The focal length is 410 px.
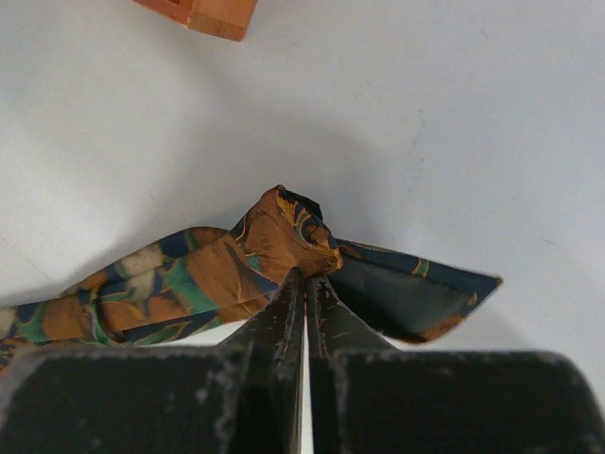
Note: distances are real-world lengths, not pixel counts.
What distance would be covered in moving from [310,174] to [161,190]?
100 mm

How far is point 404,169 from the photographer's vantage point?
7.81 inches

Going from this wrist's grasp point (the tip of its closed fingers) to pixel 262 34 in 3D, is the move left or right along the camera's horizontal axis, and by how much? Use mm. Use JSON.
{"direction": "left", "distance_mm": 21}

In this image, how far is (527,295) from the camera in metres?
0.193

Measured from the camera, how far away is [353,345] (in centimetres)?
7.8

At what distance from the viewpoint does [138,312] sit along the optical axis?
10.31 inches

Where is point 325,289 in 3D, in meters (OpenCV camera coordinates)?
(0.007, 0.018, 0.117)

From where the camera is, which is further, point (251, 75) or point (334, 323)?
point (251, 75)

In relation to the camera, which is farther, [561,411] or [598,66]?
[598,66]

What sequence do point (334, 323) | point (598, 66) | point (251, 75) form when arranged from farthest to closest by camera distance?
point (251, 75) → point (598, 66) → point (334, 323)

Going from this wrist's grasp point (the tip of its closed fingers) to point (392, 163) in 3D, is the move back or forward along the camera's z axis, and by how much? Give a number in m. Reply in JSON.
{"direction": "forward", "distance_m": 0.050}

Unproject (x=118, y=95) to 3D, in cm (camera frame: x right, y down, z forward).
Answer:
(-11.1, -8.0, 24.6)

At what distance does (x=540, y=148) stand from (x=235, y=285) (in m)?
0.165

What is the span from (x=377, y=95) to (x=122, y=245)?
0.195 metres

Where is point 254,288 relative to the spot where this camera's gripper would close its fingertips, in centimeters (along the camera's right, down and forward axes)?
(-2.7, 1.5, 7.4)

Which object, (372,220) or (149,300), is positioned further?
(149,300)

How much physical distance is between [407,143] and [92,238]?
0.224 meters

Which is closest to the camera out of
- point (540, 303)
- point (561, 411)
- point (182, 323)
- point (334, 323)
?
point (561, 411)

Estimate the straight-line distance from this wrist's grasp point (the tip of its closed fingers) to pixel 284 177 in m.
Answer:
0.086

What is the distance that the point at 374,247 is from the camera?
21.0 centimetres

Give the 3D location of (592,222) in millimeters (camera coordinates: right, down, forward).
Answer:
(127, -2, 176)

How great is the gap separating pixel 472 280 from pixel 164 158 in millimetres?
186

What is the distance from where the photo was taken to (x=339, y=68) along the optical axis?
19.6cm

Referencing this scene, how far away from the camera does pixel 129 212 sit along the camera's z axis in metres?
0.268

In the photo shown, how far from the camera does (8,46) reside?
0.267 meters

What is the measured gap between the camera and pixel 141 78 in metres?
0.237

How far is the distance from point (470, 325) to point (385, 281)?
0.220ft
